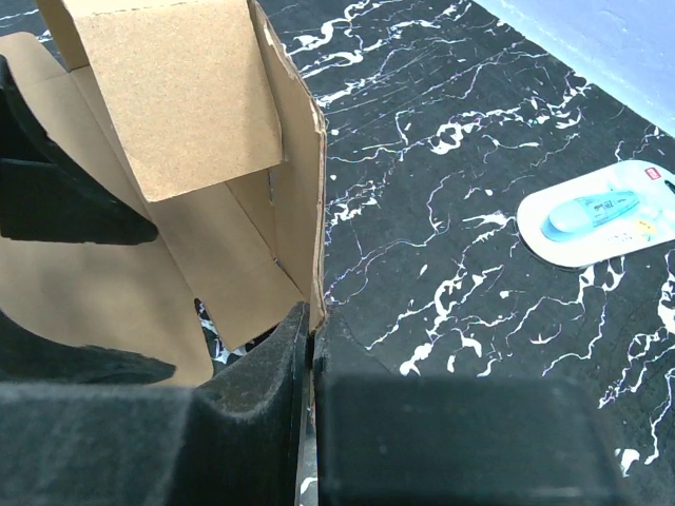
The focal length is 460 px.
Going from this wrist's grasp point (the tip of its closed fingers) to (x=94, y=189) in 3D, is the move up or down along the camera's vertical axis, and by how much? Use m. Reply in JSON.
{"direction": "up", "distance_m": 0.051}

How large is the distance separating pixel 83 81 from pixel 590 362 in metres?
0.454

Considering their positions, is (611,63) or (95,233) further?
(611,63)

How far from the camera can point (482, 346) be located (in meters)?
0.302

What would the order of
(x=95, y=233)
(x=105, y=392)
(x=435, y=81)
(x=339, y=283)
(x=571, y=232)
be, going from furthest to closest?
(x=435, y=81)
(x=571, y=232)
(x=339, y=283)
(x=95, y=233)
(x=105, y=392)

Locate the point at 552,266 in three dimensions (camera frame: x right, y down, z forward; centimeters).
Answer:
(15.9, 1.0, 33.8)

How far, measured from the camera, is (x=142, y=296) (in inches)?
11.68

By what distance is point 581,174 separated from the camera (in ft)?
1.271

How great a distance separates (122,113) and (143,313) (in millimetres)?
180

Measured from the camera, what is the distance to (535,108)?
0.426m

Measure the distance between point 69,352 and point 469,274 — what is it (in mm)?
253

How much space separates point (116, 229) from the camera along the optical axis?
253 mm

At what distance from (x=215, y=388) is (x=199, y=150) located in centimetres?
10.1

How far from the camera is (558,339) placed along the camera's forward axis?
309 mm

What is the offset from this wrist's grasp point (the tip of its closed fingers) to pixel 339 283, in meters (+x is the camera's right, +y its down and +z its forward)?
(0.009, 0.002, 0.167)

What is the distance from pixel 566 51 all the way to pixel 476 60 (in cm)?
10.2

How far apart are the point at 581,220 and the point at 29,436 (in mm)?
371

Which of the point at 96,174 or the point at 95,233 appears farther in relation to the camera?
the point at 96,174

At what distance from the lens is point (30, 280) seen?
0.295m

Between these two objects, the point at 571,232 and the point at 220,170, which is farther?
the point at 571,232

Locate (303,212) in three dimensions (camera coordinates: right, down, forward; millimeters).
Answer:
(-14, -16, 187)

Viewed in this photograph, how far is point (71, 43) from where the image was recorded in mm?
370

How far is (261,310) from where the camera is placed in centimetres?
29.4

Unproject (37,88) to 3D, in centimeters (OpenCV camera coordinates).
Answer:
(-25.3, -13.9, 38.2)

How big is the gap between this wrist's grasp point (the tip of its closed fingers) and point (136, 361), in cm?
10.6

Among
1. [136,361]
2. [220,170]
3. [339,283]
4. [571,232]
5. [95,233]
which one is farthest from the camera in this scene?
[571,232]

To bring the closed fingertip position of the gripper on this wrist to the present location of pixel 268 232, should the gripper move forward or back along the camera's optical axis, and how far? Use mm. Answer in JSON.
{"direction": "forward", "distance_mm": 161}
